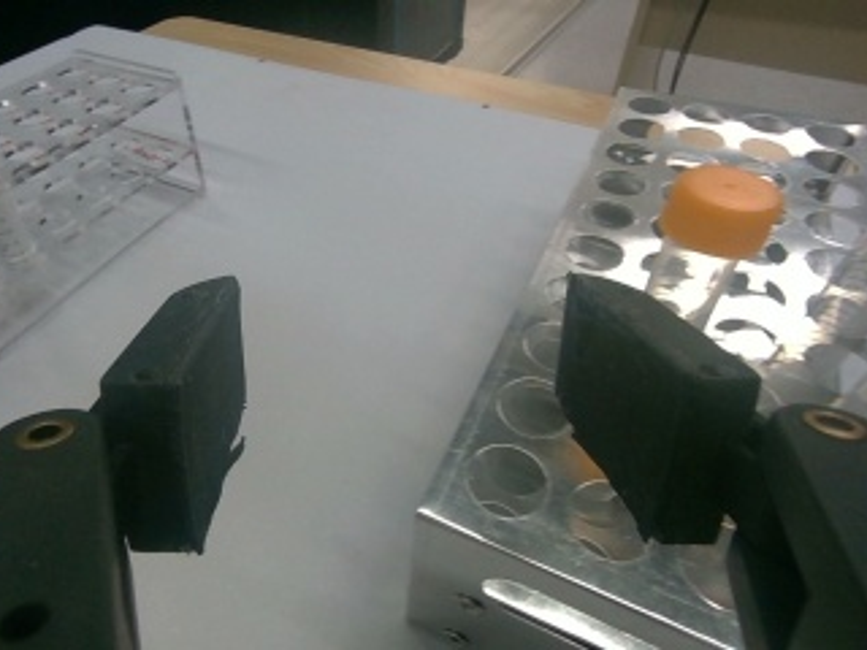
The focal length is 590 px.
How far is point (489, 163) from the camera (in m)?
0.370
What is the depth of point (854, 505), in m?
0.057
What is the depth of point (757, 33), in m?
1.218
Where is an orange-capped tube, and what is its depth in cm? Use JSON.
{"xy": [722, 212], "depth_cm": 11.7}
